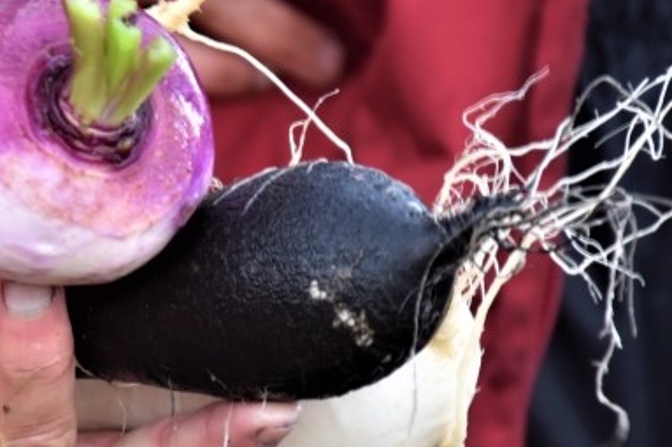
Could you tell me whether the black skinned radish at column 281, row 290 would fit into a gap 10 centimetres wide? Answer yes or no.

yes

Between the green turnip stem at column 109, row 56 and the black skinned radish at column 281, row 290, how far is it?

roughly 7.8 centimetres

